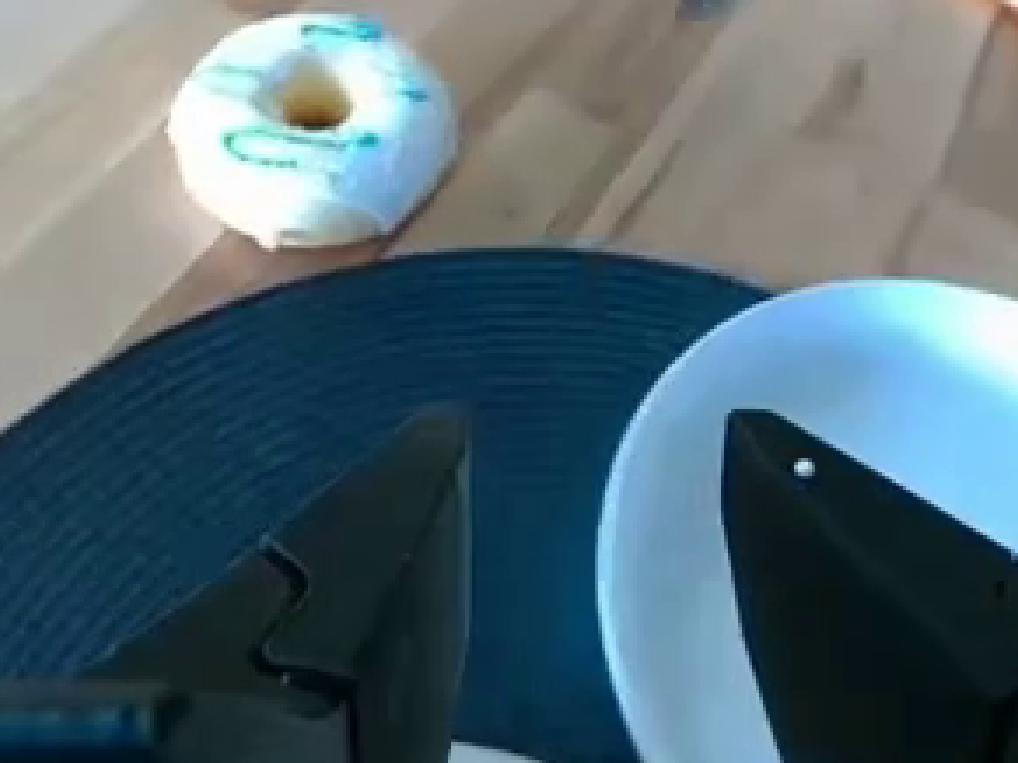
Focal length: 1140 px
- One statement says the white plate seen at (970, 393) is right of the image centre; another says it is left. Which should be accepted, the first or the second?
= the first
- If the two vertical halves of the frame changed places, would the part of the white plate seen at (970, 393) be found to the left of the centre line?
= yes
